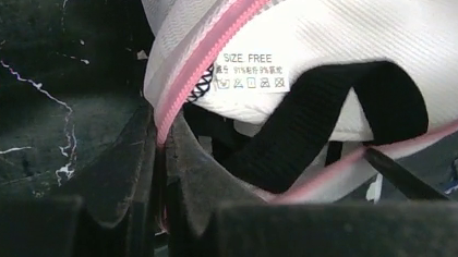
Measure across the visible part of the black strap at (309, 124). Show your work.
Actual size ≈ 6.9 cm
Opposite edges: (229, 158), (414, 82)
Size in the image = √((414 - 229)² + (158 - 82)²) = 200 px
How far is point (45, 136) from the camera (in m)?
0.199
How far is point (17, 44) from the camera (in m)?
0.184
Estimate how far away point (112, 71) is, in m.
0.204
